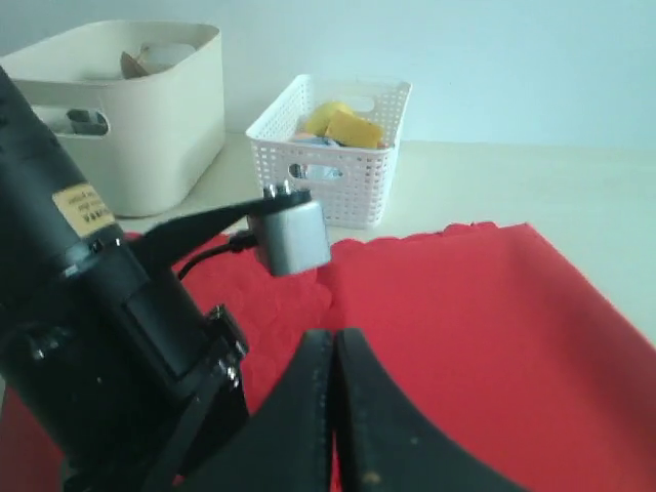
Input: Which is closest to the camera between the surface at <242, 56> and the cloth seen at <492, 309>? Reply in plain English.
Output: The cloth seen at <492, 309> sits closer.
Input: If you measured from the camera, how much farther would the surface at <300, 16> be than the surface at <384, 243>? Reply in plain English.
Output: 5.7 inches behind.
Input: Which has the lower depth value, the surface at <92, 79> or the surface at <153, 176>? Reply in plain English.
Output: The surface at <153, 176> is closest.
